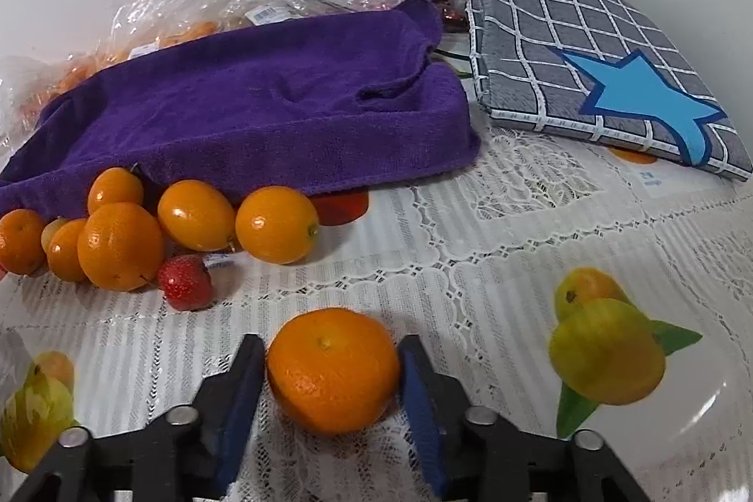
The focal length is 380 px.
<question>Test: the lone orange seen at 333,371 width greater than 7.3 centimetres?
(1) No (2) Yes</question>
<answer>(1)</answer>
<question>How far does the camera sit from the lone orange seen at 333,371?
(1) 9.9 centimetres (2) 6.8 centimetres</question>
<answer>(1)</answer>
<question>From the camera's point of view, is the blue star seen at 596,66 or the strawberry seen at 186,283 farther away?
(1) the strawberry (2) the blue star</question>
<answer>(2)</answer>
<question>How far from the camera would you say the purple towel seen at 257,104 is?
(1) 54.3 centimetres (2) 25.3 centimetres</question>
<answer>(2)</answer>
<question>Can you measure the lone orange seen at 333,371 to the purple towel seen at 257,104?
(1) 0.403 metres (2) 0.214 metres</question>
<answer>(2)</answer>
